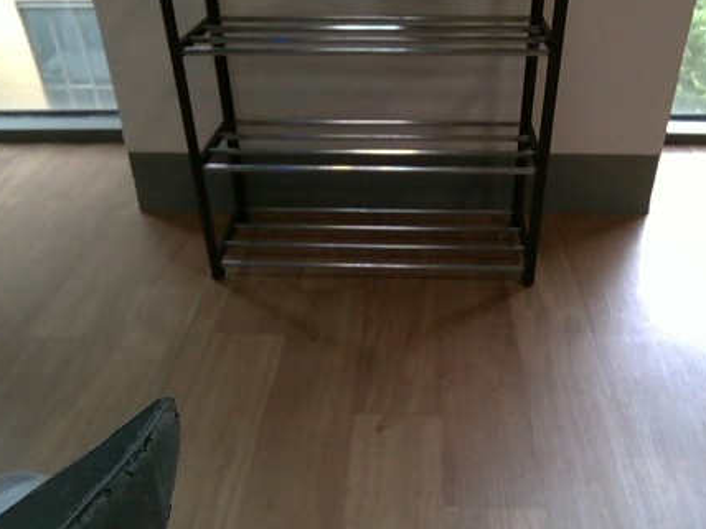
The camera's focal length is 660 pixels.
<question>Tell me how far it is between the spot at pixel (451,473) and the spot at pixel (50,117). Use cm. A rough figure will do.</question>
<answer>135 centimetres</answer>
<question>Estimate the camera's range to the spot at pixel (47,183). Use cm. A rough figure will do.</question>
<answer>141 centimetres</answer>
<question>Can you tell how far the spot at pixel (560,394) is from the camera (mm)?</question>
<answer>794 millimetres</answer>
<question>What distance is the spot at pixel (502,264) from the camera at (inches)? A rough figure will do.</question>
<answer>42 inches</answer>
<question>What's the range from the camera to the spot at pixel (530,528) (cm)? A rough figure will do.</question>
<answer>64 centimetres</answer>
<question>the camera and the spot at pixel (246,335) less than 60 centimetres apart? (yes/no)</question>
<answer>no</answer>
